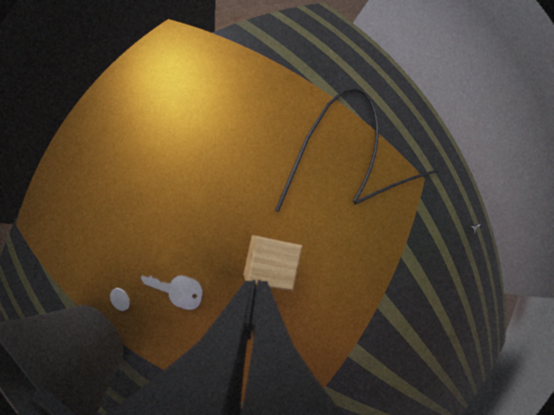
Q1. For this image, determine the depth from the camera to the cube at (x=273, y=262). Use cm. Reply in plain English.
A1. 11.5 cm or so.

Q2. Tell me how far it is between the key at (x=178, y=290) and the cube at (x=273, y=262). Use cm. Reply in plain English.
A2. My estimate is 7.1 cm.

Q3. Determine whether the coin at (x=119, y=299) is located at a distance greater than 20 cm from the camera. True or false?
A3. False.

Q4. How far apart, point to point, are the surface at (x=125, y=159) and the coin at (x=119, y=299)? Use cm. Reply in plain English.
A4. I get 10.6 cm.

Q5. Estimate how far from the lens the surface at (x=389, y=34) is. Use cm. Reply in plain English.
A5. 30.1 cm.

